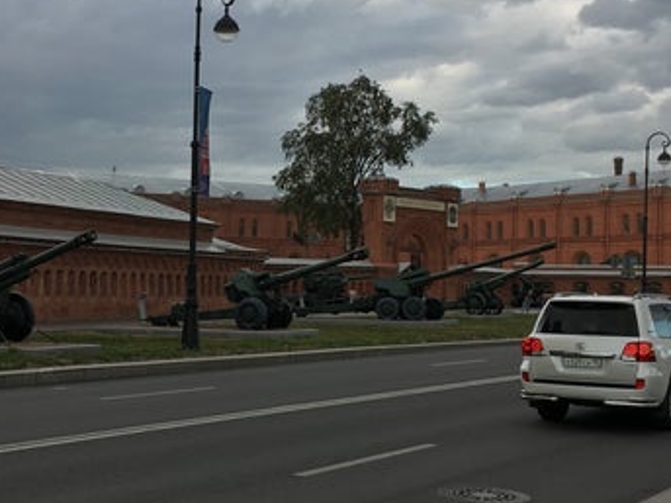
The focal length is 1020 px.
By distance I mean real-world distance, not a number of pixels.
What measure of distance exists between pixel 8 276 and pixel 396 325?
64.2 ft

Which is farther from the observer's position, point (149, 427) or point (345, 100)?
point (345, 100)

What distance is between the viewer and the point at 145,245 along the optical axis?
134 feet

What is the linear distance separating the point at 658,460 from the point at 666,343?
2.38 m

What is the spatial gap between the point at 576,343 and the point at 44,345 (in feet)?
44.7

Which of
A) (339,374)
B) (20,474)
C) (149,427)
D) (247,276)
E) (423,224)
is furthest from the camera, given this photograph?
(423,224)

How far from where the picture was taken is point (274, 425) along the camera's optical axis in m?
12.0

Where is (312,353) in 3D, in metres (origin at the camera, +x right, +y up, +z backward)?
(-0.55, -2.36, -23.79)

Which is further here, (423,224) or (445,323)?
(423,224)

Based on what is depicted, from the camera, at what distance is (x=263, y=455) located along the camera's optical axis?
9.85 meters

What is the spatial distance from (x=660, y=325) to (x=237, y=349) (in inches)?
520

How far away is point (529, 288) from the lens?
207 ft

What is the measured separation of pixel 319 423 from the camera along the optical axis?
1227 cm

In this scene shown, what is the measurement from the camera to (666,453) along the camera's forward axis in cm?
1073

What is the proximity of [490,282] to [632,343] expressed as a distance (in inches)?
1591

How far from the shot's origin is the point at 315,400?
14880 mm

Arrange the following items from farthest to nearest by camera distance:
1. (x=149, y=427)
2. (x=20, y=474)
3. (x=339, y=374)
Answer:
1. (x=339, y=374)
2. (x=149, y=427)
3. (x=20, y=474)

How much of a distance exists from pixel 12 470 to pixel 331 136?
205 ft

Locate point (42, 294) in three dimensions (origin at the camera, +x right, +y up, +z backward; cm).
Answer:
(-1007, -148, -3456)

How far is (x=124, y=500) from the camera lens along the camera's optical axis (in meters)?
7.56

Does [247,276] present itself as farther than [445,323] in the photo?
No

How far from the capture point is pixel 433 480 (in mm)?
8776

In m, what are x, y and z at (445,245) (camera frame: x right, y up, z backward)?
(7.30, 0.40, -69.21)
